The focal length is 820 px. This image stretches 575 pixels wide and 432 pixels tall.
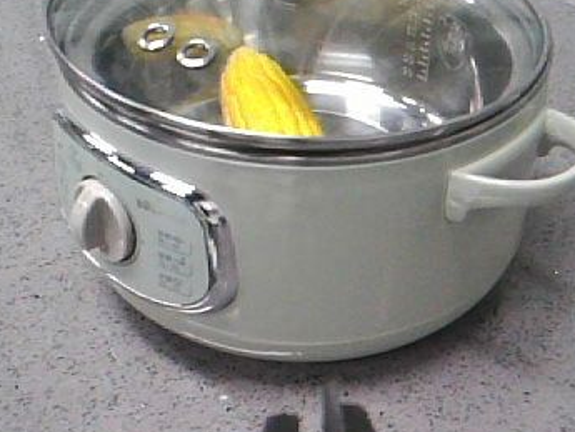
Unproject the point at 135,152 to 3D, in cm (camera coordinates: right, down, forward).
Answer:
(-6.2, -2.6, 33.8)

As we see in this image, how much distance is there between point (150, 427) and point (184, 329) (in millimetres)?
48

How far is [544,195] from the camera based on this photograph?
32.6 cm

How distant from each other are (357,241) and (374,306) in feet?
0.130

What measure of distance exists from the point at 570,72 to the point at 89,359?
43.9 cm

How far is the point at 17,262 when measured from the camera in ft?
1.548

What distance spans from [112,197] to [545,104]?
19.8 cm

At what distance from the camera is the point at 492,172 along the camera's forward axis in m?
0.342

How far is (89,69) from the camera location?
37.9 centimetres

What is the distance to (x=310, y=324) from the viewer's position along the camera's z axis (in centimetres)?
36.4

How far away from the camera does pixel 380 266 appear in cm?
34.9

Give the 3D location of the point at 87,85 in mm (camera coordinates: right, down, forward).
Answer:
(-84, -54, 349)

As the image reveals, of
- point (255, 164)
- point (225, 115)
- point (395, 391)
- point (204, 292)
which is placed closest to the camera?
point (255, 164)

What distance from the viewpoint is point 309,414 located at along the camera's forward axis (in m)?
0.388

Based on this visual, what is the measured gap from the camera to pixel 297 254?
1.114ft

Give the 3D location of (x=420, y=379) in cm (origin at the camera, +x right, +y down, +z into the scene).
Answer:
(6.6, 8.1, 40.5)

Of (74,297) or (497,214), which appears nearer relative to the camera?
(497,214)

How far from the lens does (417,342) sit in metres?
0.424

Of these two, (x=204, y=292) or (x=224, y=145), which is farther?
(x=204, y=292)

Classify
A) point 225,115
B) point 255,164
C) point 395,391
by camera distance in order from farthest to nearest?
point 225,115
point 395,391
point 255,164

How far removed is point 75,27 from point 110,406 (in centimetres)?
18.2

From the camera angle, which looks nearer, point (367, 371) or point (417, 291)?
point (417, 291)

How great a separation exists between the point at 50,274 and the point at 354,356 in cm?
18.5
